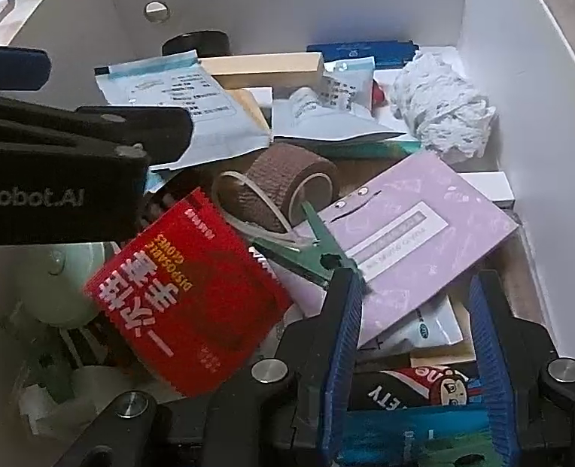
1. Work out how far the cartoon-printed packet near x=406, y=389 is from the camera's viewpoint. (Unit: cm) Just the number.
16
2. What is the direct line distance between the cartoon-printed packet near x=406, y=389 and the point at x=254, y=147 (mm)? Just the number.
132
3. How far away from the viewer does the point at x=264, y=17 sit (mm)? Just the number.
304
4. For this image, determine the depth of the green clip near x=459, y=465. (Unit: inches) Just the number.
5
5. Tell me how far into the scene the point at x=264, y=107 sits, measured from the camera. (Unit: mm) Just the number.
260
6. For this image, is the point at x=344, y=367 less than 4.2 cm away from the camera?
no
